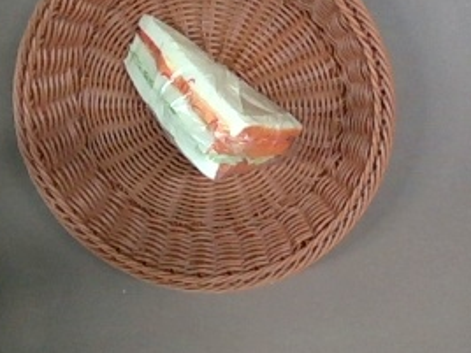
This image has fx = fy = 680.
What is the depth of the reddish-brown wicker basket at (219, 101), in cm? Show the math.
True size ~ 28.8 cm
Endpoints: (14, 101), (392, 101)
Size in the image = 392 - 14 = 378 px
Distance = focal length * true size / size in the image = 680 * 28.8 / 378 = 51.8 cm
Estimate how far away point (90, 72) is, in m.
0.555
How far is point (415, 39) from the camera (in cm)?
56.2
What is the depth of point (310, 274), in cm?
61.0
